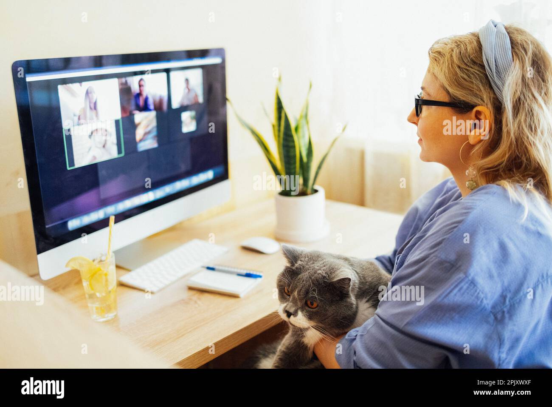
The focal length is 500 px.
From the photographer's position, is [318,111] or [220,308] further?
[318,111]

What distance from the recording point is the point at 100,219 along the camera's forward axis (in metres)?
1.33

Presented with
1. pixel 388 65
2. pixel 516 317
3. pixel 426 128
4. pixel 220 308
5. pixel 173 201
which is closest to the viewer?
pixel 516 317

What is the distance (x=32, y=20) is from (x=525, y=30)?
1.18 meters

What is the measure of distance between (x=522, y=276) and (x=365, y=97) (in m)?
1.40

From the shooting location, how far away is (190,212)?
1.61m

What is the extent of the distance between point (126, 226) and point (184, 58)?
52 centimetres

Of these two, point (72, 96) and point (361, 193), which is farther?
point (361, 193)

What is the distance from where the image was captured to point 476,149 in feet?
3.29

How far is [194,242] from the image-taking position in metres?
1.63

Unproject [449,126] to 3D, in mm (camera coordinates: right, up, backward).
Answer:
(360, 160, -1031)

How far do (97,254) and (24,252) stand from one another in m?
0.24

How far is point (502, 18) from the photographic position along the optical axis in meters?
1.68

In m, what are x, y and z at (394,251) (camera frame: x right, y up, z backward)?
(0.32, -0.13, -1.32)

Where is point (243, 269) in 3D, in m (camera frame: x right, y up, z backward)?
(-0.09, -0.19, -1.42)

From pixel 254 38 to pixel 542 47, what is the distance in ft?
3.99

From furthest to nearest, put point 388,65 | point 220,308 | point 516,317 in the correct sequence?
point 388,65
point 220,308
point 516,317

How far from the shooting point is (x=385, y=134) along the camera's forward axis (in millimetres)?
2129

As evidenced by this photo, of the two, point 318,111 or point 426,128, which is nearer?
point 426,128

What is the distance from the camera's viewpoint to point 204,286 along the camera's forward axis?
52.8 inches

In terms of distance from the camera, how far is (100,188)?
1321 millimetres

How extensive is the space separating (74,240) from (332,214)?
3.20 feet

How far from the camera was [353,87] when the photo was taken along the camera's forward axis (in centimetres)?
216
